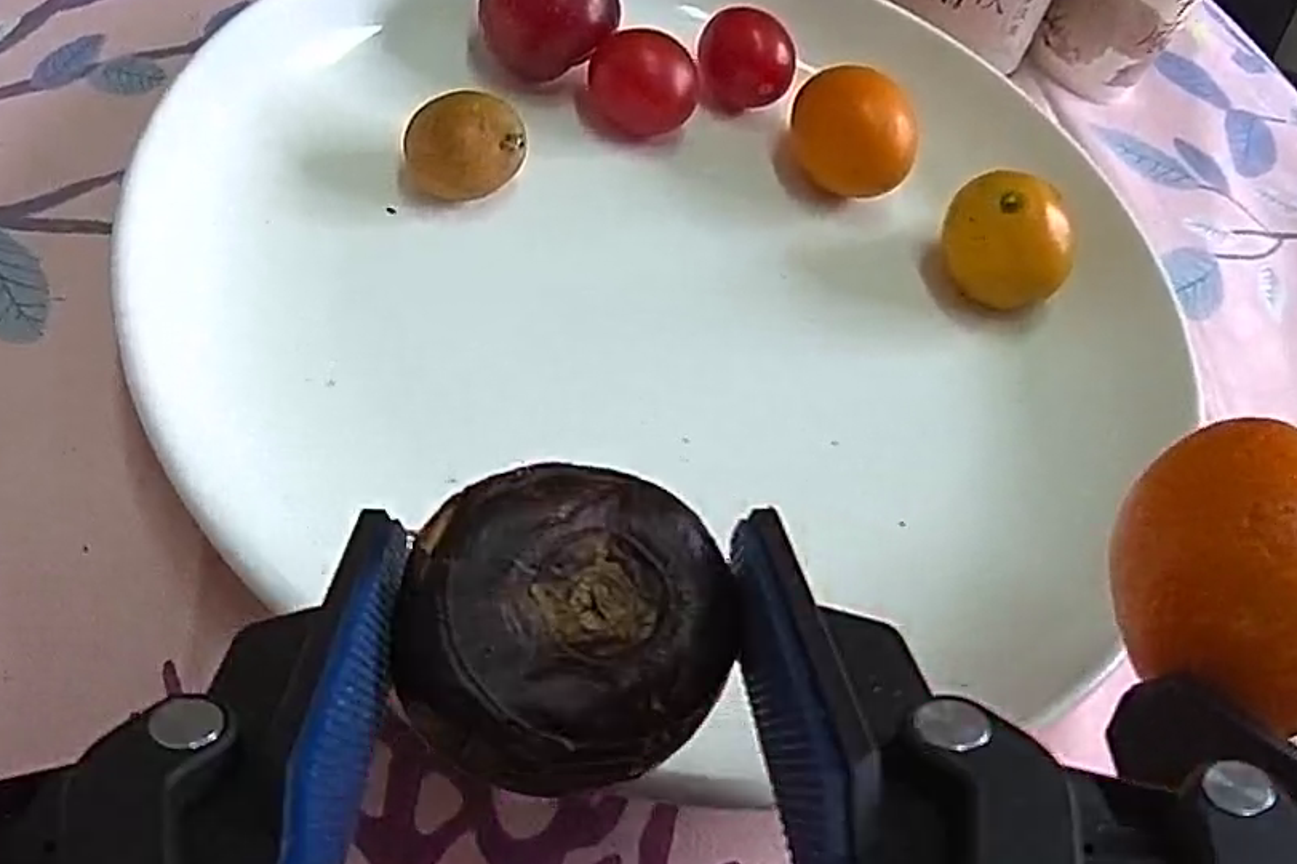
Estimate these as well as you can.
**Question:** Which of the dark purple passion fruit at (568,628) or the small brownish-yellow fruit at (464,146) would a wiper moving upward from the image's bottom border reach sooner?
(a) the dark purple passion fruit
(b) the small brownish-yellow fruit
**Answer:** a

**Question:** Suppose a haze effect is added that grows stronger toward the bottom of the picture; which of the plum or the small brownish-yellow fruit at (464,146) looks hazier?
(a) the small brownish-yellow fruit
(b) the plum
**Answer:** a

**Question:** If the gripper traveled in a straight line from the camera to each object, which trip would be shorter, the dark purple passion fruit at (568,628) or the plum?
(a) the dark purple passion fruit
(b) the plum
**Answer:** a

